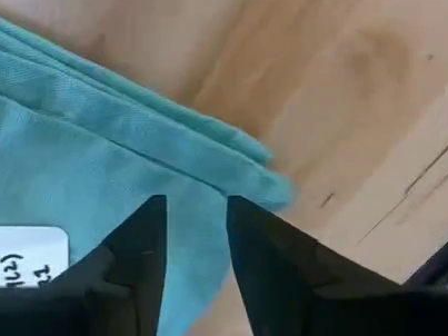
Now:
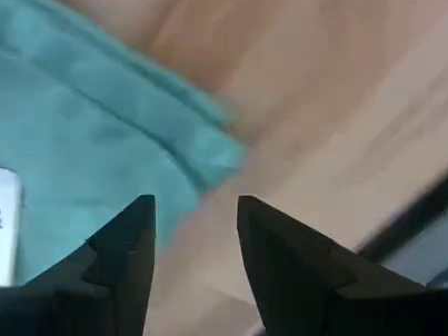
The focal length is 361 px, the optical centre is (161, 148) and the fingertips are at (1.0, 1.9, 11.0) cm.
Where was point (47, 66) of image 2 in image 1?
[88, 124]
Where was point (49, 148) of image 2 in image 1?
[95, 201]
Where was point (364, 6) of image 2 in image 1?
[388, 60]
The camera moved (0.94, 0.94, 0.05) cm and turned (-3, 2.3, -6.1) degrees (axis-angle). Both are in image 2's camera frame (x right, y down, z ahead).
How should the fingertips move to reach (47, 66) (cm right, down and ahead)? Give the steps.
Same point in image 1: (88, 124)
Lens distortion: small
Corrected for the turn = (88, 124) rotated by (3, -2.3, 6.1) degrees = (76, 96)
Disparity in y = 96 - 66 = 30 px
Pixels from centre = 96 - 148 = -52 px
Depth = (focal length * move down - pixels from centre * move ahead) / disparity = (361 * 0.94 - (-52) * 0.05) / 30 = (339.34 - (-2.6)) / 30 = 341.94 / 30 = 11.4 cm
Right of the camera = (x - centre x) * depth / focal length = (47 - 161) * 11.4 / 361 = -3.6 cm
Down from the camera = (y - centre y) * depth / focal length = (66 - 148) * 11.4 / 361 = -2.6 cm
Offset = (right, down, depth) - fingertips = (-3.6, -2.6, 11.4) - (1.0, 1.9, 11.0) = (-4.6, -4.5, 0.4) cm
Between the fingers? no
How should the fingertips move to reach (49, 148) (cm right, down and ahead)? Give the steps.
Same point in image 1: (95, 201)
Lens distortion: small
Corrected for the turn = (95, 201) rotated by (3, -2.3, 6.1) degrees = (76, 174)
Disparity in x = 76 - 49 = 27 px
Pixels from centre = 76 - 161 = -85 px
Depth = (focal length * move right - pixels from centre * move ahead) / disparity = (361 * 0.94 - (-85) * 0.05) / 27 = (339.34 - (-4.25)) / 27 = 343.59 / 27 = 12.7 cm
Right of the camera = (x - centre x) * depth / focal length = (49 - 161) * 12.7 / 361 = -3.9 cm
Down from the camera = (y - centre y) * depth / focal length = (148 - 148) * 12.7 / 361 = 0.0 cm
Offset = (right, down, depth) - fingertips = (-3.9, 0.0, 12.7) - (1.0, 1.9, 11.0) = (-4.9, -1.9, 1.7) cm
Between the fingers? no
